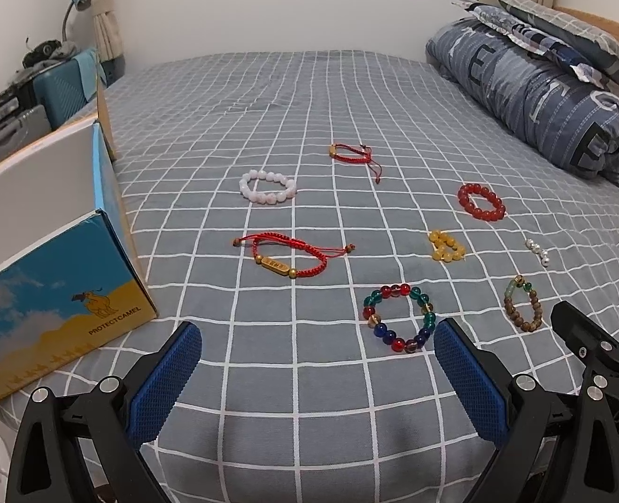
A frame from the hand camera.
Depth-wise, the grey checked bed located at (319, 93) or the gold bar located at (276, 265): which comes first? gold bar
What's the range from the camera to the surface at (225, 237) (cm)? 28.9
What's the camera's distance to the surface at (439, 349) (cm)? 10.6
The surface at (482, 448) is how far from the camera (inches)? 5.5
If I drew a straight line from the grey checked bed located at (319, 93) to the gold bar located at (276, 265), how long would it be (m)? 0.663
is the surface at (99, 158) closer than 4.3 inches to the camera no
